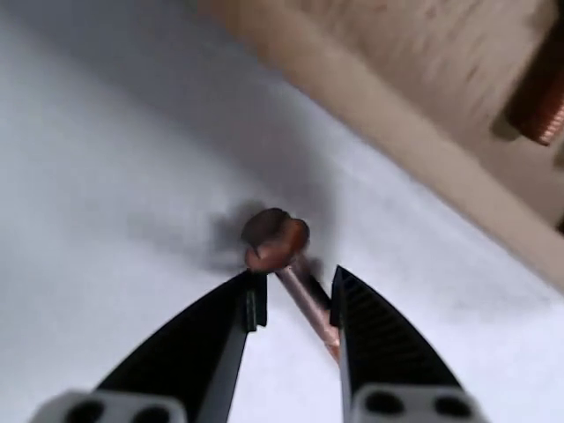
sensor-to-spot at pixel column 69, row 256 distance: 11.8 cm.
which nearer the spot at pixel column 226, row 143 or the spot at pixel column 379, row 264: The spot at pixel column 226, row 143.
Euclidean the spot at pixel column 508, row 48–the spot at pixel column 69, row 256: 14.0 cm.
